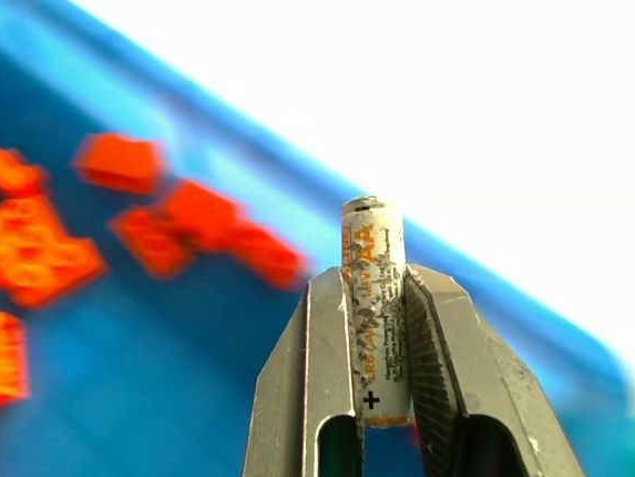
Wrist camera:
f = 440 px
- Can you measure the spot at [175, 260] to the spot at [149, 323] (inches)?
- About 1.1 inches apart.
- Who is nearer to the camera, the spot at [328, 403] or the spot at [149, 323]?
- The spot at [328, 403] is in front.
- depth from camera for the spot at [159, 378]
(in inches)
- It's roughly 6.6 inches from the lens.
- the depth at the spot at [63, 249] (inches)?
- Maybe 7.2 inches.
- What's the length of the vector from the spot at [63, 249] to the spot at [328, 403] (inches)?
- It's about 6.5 inches.
- Less than 5 inches between the lens and the spot at [175, 260]?
- no
